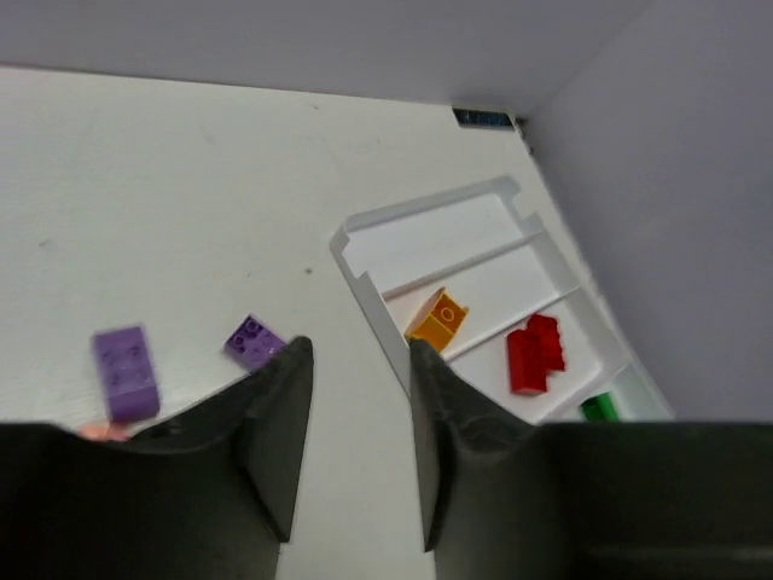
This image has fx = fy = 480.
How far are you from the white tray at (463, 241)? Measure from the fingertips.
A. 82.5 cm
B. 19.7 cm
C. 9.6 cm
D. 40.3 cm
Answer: D
